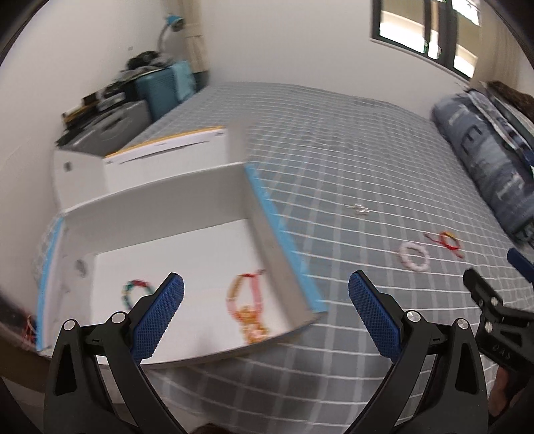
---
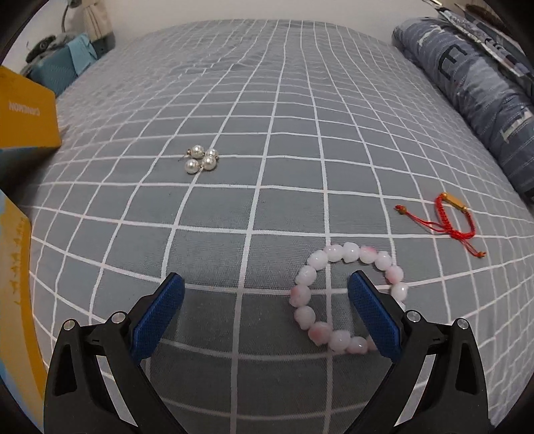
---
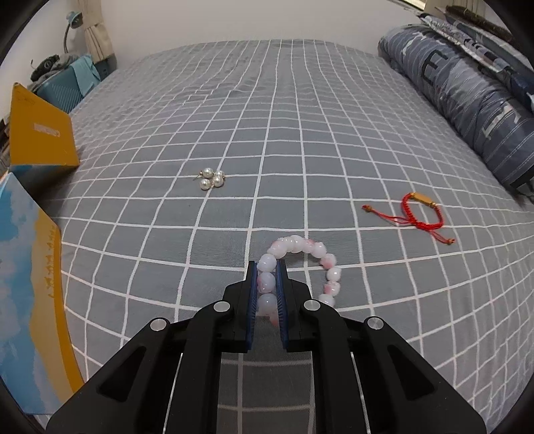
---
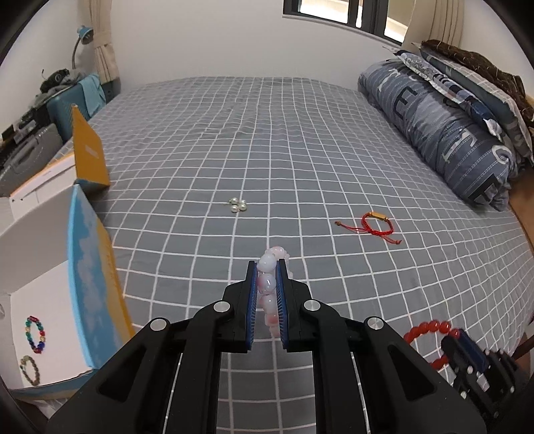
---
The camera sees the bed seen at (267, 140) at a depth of 52.6 cm.
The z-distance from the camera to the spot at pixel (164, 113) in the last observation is 65.4 cm.
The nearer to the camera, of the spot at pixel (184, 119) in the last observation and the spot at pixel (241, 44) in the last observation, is the spot at pixel (184, 119) in the last observation.
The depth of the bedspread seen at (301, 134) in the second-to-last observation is 28.2 cm.
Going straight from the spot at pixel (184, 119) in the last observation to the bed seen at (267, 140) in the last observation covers 33.4 cm.
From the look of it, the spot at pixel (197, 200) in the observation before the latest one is 20.2 cm from the camera.
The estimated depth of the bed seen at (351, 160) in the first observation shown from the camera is 55.6 cm.
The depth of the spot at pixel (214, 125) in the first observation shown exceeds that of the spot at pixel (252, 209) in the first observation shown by 40.7 cm.
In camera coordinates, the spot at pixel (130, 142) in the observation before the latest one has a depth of 28.7 cm.
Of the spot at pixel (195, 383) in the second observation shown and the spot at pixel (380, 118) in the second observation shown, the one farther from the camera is the spot at pixel (380, 118) in the second observation shown.
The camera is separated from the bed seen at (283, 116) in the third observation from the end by 20.9 cm.
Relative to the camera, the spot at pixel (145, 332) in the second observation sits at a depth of 6.2 cm.
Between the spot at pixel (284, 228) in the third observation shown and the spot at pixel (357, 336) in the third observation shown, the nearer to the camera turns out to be the spot at pixel (357, 336) in the third observation shown.
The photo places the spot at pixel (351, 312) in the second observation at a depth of 10.0 cm.
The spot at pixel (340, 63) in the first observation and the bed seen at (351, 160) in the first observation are 73.9 cm apart.
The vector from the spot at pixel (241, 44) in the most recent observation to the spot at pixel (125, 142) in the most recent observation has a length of 75.5 cm.
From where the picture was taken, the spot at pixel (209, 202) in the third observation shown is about 19.9 cm away.
